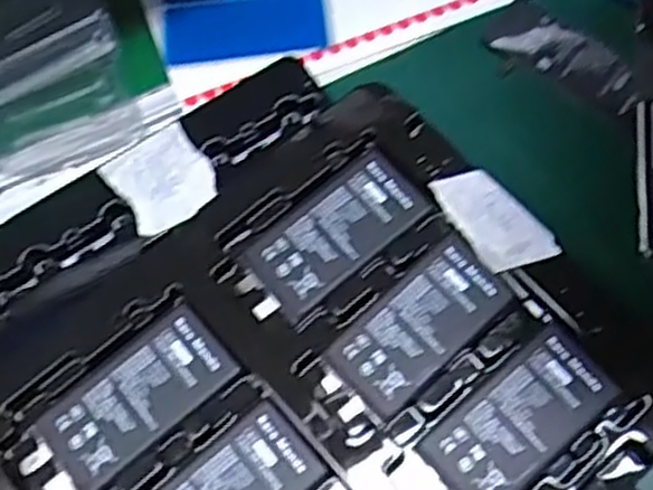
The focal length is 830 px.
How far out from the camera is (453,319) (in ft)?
1.231

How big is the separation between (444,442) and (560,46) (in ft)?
0.726

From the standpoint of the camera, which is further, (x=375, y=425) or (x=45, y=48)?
(x=45, y=48)

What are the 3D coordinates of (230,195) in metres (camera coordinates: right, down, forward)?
(-0.046, -0.024, 0.404)

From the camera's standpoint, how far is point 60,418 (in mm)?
363

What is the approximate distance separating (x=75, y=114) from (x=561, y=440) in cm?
28.9

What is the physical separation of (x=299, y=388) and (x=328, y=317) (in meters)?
0.035

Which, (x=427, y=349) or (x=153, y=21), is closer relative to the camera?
(x=427, y=349)

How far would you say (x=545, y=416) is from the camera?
0.358 meters

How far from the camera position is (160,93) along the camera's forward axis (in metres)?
0.451

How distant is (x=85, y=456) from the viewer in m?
0.356

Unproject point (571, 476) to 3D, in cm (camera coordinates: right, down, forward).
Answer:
(10.4, 9.8, 35.4)

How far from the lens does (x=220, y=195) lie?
405 mm

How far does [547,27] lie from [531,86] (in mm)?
36

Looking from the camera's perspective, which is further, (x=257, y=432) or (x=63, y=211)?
(x=63, y=211)

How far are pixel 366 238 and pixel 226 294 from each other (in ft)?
0.229

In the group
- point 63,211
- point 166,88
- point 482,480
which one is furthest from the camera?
point 166,88

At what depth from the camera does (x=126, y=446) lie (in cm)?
35.7

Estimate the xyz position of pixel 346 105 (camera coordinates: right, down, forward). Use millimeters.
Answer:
(10, -70, 418)

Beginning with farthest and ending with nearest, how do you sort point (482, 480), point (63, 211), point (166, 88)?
point (166, 88) > point (63, 211) > point (482, 480)

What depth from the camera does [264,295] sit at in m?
0.382

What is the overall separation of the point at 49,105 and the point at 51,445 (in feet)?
0.583

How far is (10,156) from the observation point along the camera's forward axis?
43.7cm
